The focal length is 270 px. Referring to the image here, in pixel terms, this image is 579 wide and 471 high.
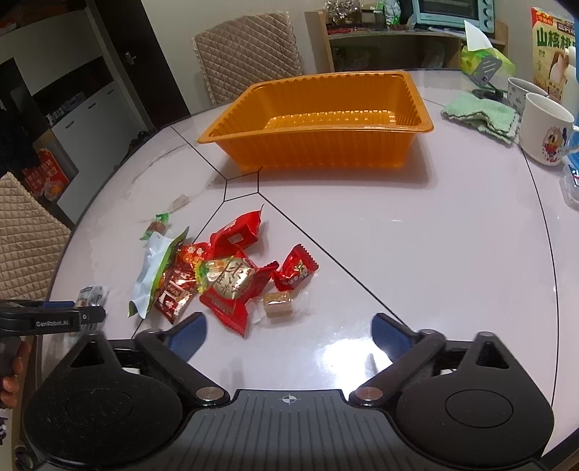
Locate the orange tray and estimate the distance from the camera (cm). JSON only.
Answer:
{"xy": [318, 152], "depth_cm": 30.2}

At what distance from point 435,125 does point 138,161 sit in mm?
588

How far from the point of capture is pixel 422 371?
6.7 cm

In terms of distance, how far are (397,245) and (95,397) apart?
24.1 centimetres

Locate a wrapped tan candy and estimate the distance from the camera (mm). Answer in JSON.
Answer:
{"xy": [278, 303], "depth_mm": 200}

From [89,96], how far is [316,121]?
2733 millimetres

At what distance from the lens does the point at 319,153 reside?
0.999ft

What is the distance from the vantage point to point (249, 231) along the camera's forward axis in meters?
0.246

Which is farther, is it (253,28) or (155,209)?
(253,28)

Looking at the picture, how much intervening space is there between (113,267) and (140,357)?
0.987 ft

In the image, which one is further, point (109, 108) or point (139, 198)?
point (109, 108)

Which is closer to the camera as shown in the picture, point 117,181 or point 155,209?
point 155,209

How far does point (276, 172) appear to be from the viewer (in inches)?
13.48

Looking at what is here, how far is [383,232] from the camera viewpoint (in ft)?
0.809

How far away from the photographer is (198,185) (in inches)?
14.64

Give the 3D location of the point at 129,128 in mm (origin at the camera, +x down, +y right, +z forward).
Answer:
(-1377, -1813, 2447)

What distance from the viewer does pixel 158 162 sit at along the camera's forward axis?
46.7 cm

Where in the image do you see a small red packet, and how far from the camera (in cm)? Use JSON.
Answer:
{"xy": [297, 272], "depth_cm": 21.8}

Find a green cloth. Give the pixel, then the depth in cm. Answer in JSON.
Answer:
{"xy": [481, 116], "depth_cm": 29.4}

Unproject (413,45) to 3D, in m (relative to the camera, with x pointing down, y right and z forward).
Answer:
(-1.095, 0.664, 1.017)

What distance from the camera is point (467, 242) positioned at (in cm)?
21.6

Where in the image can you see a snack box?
(550, 47)
